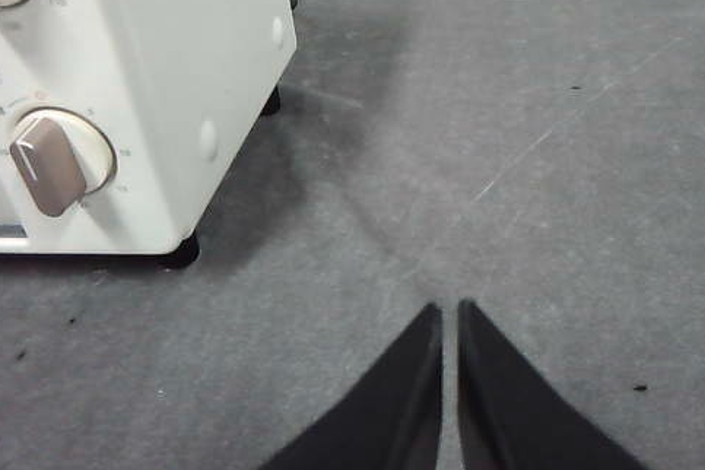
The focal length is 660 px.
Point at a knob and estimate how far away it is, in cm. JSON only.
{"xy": [63, 159], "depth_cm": 23.7}
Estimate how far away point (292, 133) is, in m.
0.403
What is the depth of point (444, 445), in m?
0.226
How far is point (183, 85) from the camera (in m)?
0.268
